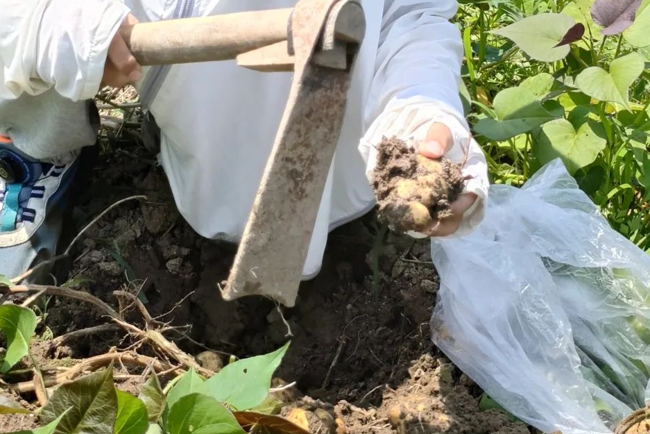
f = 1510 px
Q: Give the depth of the clump of dirt @ (413,187) relative to the camera.
A: That's 1.42 metres.
Q: How far apart, point to point, are the clump of dirt @ (413,187) and the blue sneaker @ (21,208)?
A: I'd say 0.50 metres.
Q: Need depth of pixel (223,176) from the camera.
A: Roughly 1.66 metres.
Q: Report the depth value at the blue sneaker @ (21,208).
A: I'd estimate 1.69 metres.
Q: the depth at pixel (485,413)?
A: Pixel (485,413) sits about 1.52 metres away.
